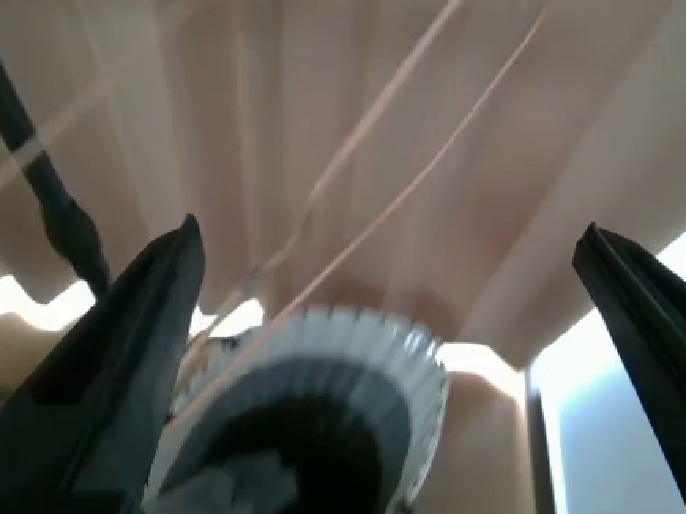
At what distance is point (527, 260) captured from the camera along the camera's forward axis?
0.884 metres

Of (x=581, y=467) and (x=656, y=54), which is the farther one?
(x=581, y=467)

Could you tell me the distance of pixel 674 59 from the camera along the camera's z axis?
21.16 inches

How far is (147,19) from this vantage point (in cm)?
49.6

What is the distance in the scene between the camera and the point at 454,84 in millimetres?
570

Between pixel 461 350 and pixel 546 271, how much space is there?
345 millimetres

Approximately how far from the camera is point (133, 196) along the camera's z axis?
73.1 centimetres

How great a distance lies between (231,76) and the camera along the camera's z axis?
553mm

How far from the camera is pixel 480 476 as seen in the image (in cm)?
105.3

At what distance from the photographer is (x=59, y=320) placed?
109.7cm

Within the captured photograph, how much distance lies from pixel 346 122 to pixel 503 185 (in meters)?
0.253

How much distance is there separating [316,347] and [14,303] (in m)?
0.672

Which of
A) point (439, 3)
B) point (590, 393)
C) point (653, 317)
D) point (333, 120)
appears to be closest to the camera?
point (653, 317)

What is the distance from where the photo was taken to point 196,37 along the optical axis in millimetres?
512

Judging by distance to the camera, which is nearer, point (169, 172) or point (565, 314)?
point (169, 172)

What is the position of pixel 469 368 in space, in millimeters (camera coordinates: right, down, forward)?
(295, 261, 1176)

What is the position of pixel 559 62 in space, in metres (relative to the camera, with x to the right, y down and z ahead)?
(0.235, -0.211, 0.544)

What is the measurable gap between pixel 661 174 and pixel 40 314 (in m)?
1.168

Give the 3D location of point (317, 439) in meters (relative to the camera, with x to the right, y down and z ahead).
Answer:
(-0.051, 0.368, 1.019)

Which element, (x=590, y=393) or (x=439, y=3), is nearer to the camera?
(x=439, y=3)

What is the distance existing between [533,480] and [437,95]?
0.862 metres

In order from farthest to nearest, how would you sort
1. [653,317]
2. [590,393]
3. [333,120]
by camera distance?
[590,393] > [333,120] > [653,317]

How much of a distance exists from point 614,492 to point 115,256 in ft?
3.047
